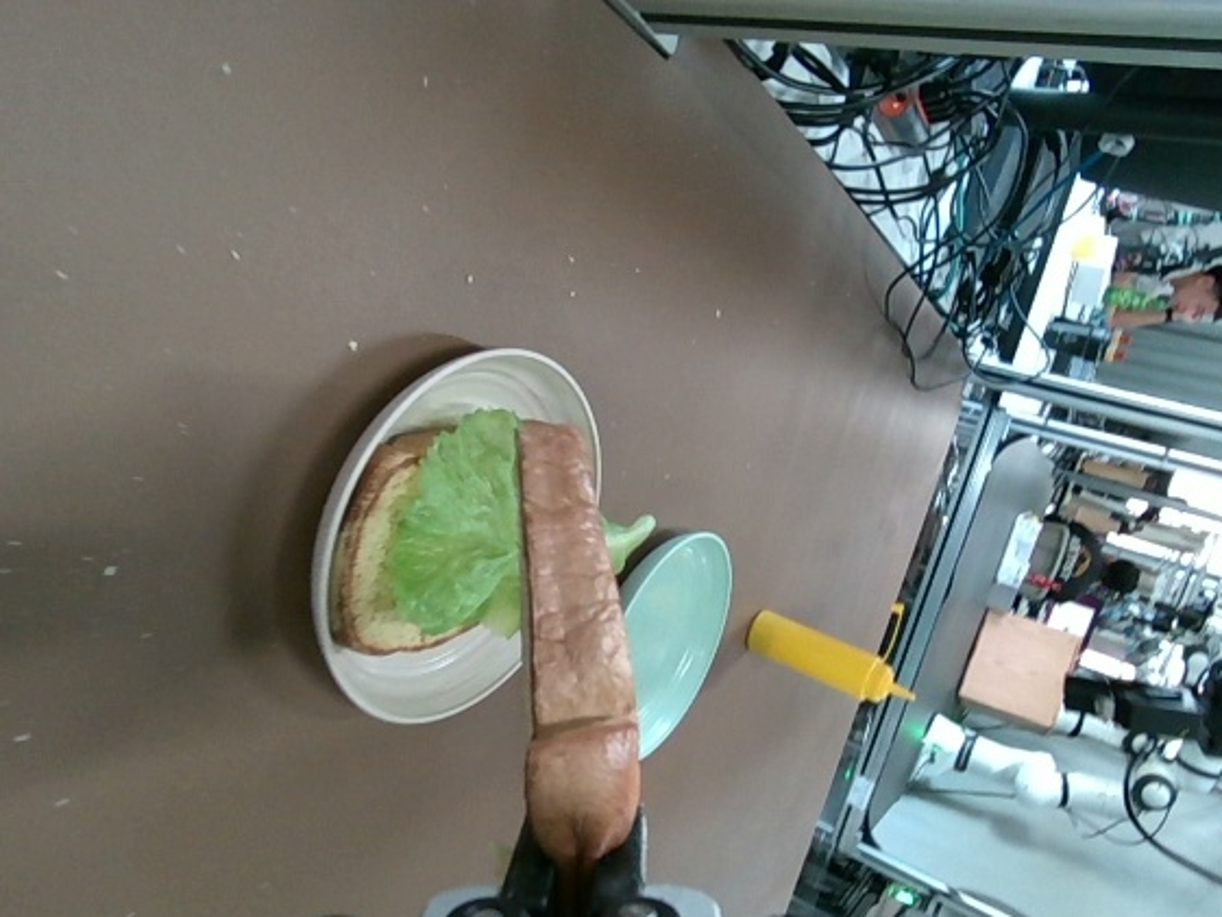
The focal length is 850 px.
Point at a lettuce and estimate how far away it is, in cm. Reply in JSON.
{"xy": [456, 549], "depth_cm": 39.9}
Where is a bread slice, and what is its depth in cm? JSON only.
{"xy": [369, 621], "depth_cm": 38.6}
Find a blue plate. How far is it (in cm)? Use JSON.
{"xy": [678, 589], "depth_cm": 70.3}
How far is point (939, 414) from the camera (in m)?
1.38
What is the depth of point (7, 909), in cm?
30.8
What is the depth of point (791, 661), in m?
0.92
